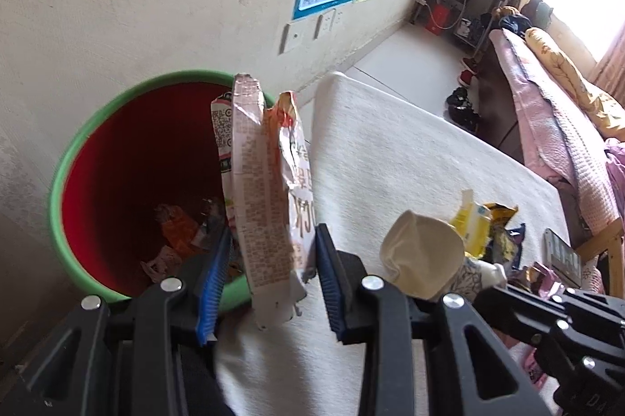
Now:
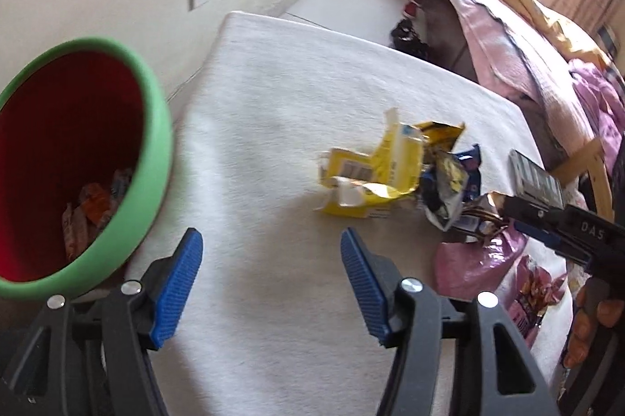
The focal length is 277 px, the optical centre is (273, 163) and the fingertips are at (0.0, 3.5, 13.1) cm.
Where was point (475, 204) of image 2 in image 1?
[517, 275]
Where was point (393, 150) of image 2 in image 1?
[467, 224]
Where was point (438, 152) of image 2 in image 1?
[496, 228]
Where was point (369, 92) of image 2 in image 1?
[448, 171]
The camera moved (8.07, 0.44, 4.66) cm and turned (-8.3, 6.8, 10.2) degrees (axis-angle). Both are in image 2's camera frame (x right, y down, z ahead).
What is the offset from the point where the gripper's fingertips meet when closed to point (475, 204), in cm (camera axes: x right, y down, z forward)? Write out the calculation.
In image 1: (517, 275)
Lens distortion: too large to triangulate
Depth by eye ≈ 18.5 cm
Right of the camera ≈ 17.0 cm
Down from the camera ≈ 3.4 cm
From the fingertips = (right, down, depth) − fingertips = (17.0, 3.4, 18.5) − (0.0, 3.5, 13.1) = (17.0, -0.1, 5.4) cm
Is that point where the fingertips would close? no
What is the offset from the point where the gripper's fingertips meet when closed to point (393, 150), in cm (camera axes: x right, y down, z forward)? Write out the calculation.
In image 1: (467, 224)
Lens distortion: too large to triangulate
Depth by eye ≈ 20.6 cm
Right of the camera ≈ 9.6 cm
Down from the camera ≈ -1.0 cm
From the fingertips = (right, down, depth) − fingertips = (9.6, -1.0, 20.6) − (0.0, 3.5, 13.1) = (9.6, -4.5, 7.5) cm
Is that point where the fingertips would close? no
